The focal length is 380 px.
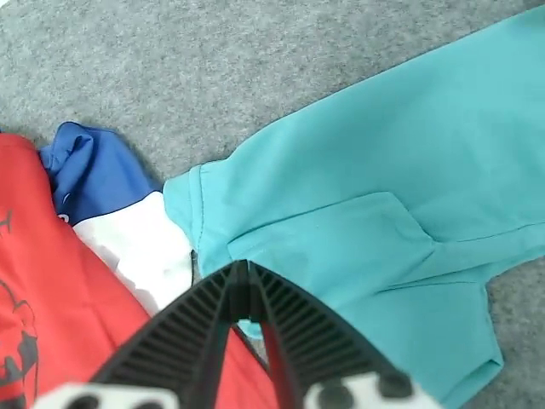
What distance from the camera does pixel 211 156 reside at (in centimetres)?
28.8

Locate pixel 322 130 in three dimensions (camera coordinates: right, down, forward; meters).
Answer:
(0.034, -0.050, 0.259)

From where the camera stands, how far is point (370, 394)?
0.07 metres

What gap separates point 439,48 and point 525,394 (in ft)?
0.75

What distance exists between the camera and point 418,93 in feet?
0.86

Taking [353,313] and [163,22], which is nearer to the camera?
[353,313]

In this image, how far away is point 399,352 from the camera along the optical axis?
0.795ft

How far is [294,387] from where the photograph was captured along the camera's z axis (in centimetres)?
8.0

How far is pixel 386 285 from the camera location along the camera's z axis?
0.25 meters

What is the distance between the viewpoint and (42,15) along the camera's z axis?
1.109 ft

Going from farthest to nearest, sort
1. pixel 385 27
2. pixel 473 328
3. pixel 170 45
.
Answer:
pixel 170 45, pixel 385 27, pixel 473 328

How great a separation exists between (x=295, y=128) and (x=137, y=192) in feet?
0.40

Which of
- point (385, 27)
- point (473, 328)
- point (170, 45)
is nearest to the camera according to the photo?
point (473, 328)

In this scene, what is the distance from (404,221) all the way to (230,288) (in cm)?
17.0

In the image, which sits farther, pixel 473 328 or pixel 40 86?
pixel 40 86

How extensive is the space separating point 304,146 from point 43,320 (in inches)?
7.79

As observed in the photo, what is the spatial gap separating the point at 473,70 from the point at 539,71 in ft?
0.14

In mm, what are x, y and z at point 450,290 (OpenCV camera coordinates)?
(112, 53, 243)

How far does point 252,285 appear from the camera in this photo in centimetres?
12.0

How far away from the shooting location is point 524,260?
0.786 feet

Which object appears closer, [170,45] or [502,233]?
[502,233]

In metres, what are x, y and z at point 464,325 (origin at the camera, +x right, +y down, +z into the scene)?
(0.118, 0.073, 0.236)

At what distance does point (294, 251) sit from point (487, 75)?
0.575 feet
